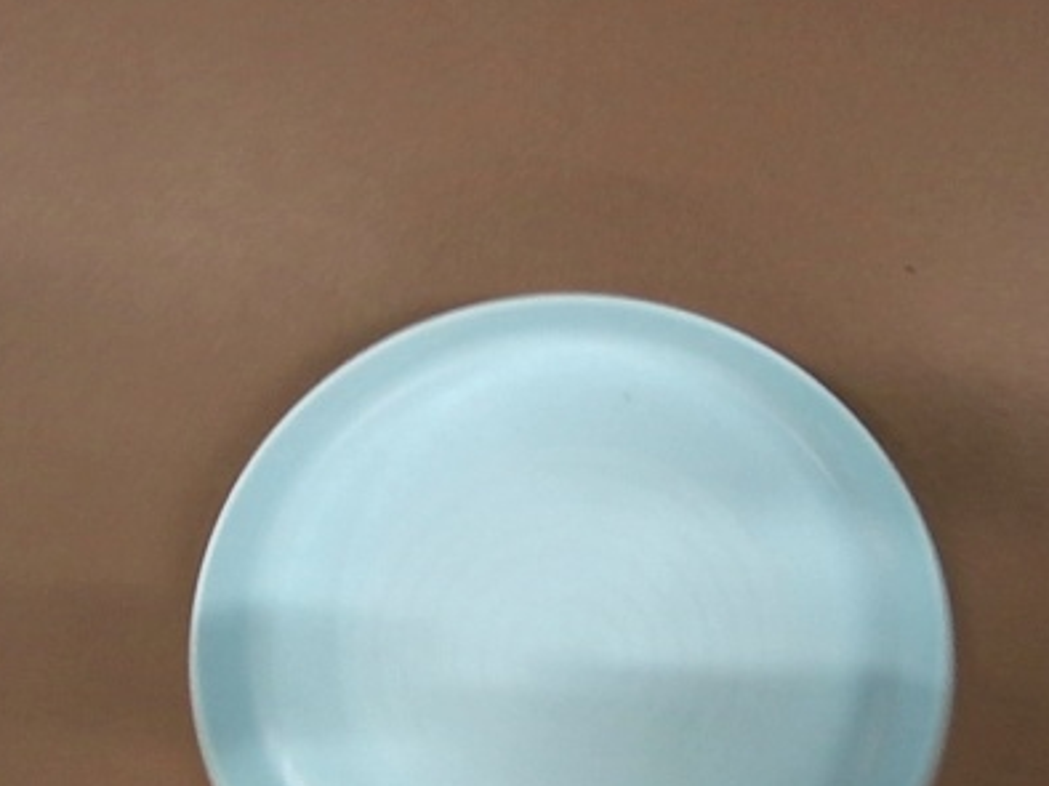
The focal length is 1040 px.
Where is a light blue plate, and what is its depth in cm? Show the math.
Pixel: (568, 555)
Endpoints: (213, 535), (947, 648)
Size in the image = √((947 - 213)² + (648 - 535)²) = 743 px
Real size ≈ 18.1 cm
Distance = focal length · real size / size in the image = 1040 · 18.1 / 743 = 25.3 cm
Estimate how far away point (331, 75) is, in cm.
24.3
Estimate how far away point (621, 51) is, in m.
0.242
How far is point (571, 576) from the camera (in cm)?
26.2
